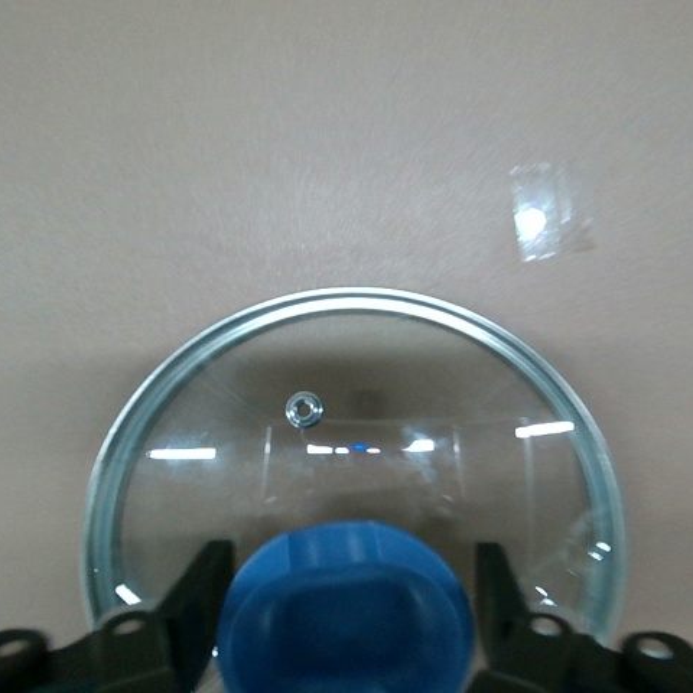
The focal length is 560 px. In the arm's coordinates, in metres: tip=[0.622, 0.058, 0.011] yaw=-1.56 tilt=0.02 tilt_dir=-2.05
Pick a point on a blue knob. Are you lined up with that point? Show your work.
Blue knob: at (347, 609)
Spot straight below the gripper: (354, 564)
Gap right in the image ≈ 0.000 m
Gap up in the image ≈ 0.005 m (measured in the arm's xy plane; from this camera angle, the point appears below the landing spot)
Image right, in the arm's axes = (cos(yaw), sin(yaw)) = (cos(-1.56), sin(-1.56)) = (0.011, -1.000)
Image up, in the arm's axes = (-sin(yaw), cos(yaw)) = (1.000, 0.011)
Move = gap right * image right + gap up * image up = 0.000 * (0.011, -1.000) + 0.005 * (1.000, 0.011) = (0.005, 0.000) m
Target = tip + move = (0.622, 0.058) + (0.005, 0.000) = (0.627, 0.058) m
Length of the move = sqrt(0.005^2 + 0.000^2) = 0.005 m
Lined up (within 0.02 m)? 0.005 < 0.02, so yes
